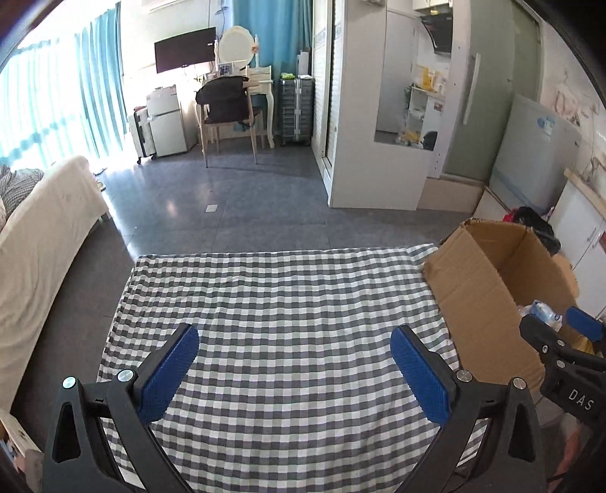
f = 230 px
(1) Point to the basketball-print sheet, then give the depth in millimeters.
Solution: This image doesn't seem to have a basketball-print sheet in it.
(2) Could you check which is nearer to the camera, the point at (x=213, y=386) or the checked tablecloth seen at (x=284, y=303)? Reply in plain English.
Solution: Should be the point at (x=213, y=386).
